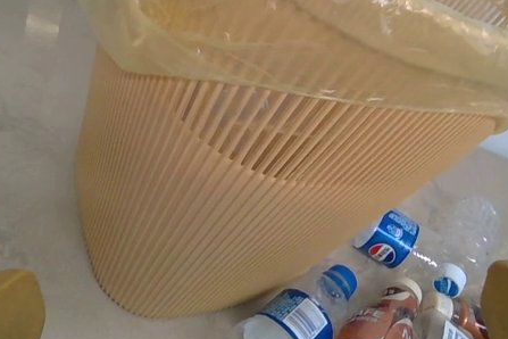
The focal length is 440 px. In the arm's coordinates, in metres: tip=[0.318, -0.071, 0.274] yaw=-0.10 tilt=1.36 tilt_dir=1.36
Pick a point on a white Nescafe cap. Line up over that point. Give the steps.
White Nescafe cap: at (436, 302)
Spot straight below the gripper: below the picture
Error right in the picture ≈ 0.319 m
Error up in the picture ≈ 0.181 m
Picture right, in the arm's axes = (cos(yaw), sin(yaw)) = (cos(-0.10), sin(-0.10)) = (0.995, -0.100)
Picture up, in the arm's axes = (-sin(yaw), cos(yaw)) = (0.100, 0.995)
Move = error right × picture right + error up × picture up = 0.319 × (0.995, -0.100) + 0.181 × (0.100, 0.995) = (0.336, 0.148) m
Goal = tip + move = (0.318, -0.071) + (0.336, 0.148) = (0.654, 0.077) m
Distance to move = √(0.336² + 0.148²) = 0.367 m
Lined up to begin with (within 0.02 m)? 0.367 ≥ 0.02, so no
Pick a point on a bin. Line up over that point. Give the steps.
Bin: at (316, 41)
Spot straight below the gripper: below the picture
Error right in the picture ≈ 0.011 m
Error up in the picture ≈ 0.081 m
Picture right, in the arm's axes = (cos(yaw), sin(yaw)) = (cos(-0.10), sin(-0.10)) = (0.995, -0.100)
Picture up, in the arm's axes = (-sin(yaw), cos(yaw)) = (0.100, 0.995)
Move = error right × picture right + error up × picture up = 0.011 × (0.995, -0.100) + 0.081 × (0.100, 0.995) = (0.019, 0.079) m
Goal = tip + move = (0.318, -0.071) + (0.019, 0.079) = (0.337, 0.008) m
Distance to move = √(0.019² + 0.079²) = 0.081 m
Lined up to begin with (within 0.02 m)? 0.081 ≥ 0.02, so no
